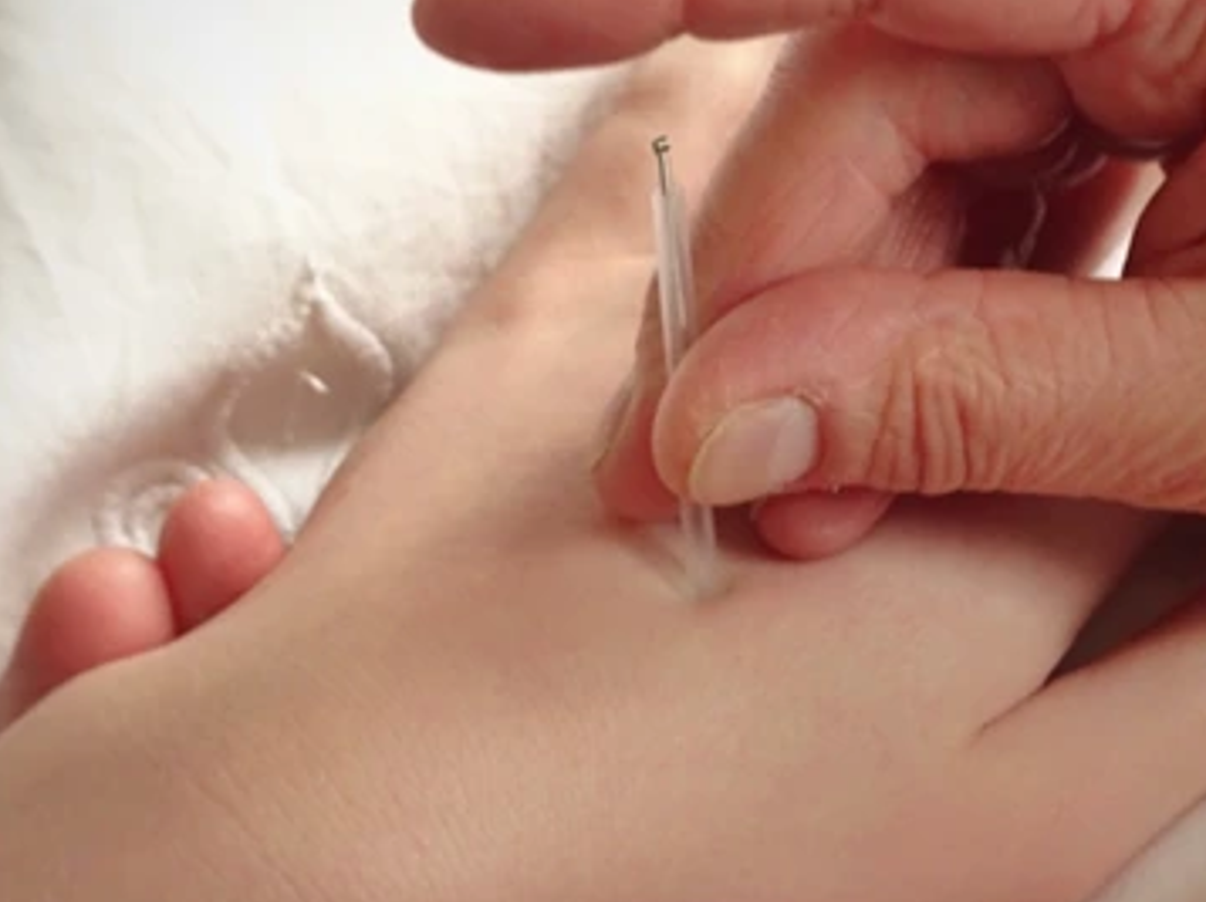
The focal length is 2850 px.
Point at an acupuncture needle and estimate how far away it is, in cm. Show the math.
Position in the image: (673, 353)
Endpoints: (660, 136), (700, 596)
Size in pixels = √((700 - 660)² + (596 - 136)²) = 462 px
Physical size ≈ 5.2 cm
Depth = focal length · physical size / size in pixels = 2850 · 5.2 / 462 = 32.1 cm
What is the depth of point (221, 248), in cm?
36.4
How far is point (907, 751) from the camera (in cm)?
33.0
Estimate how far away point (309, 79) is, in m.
0.37
